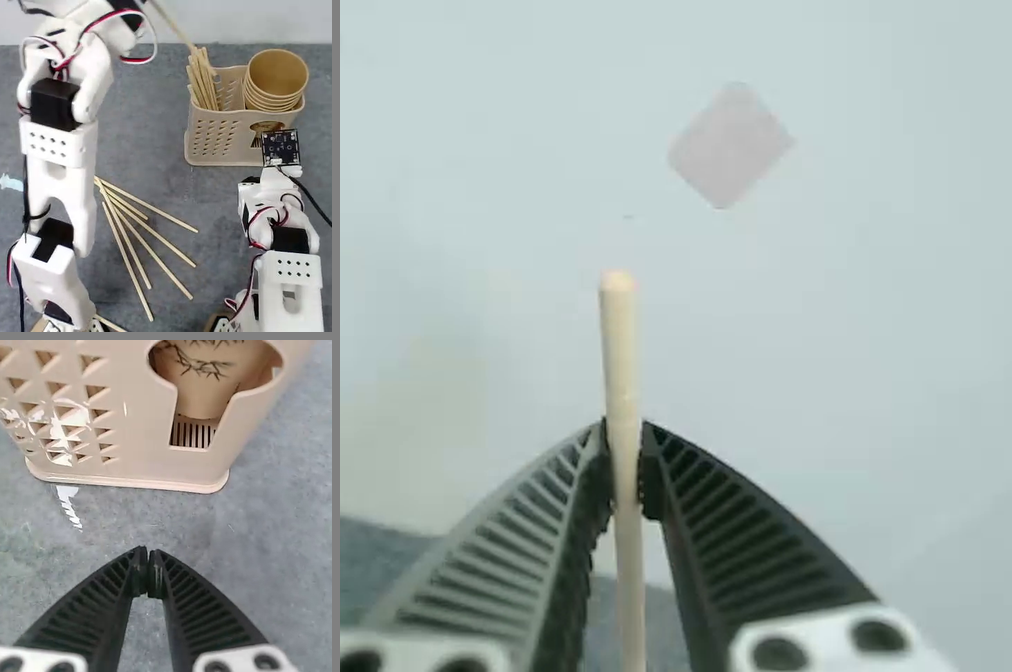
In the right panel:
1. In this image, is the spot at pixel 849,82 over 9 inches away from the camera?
Yes.
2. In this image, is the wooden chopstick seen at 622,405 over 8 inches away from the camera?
No.
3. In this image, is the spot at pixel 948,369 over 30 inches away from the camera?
No.
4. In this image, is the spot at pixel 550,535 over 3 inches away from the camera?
Yes.
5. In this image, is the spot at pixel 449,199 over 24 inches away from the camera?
No.
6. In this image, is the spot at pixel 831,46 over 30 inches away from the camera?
No.
